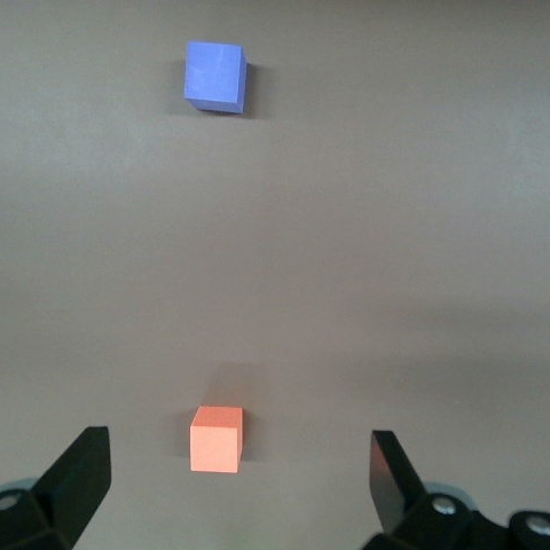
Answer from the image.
**Looking at the orange block @ 215,438, how wide is it? A rough figure will do. Don't use digits.**
Seven centimetres

**Let me check the distance from the orange block @ 215,438 to the purple block @ 214,77. A rough figure will do. Don't use digits.**
Forty-three centimetres

**Of the purple block @ 214,77 and the orange block @ 215,438, which sits deeper in the scene?**
The orange block

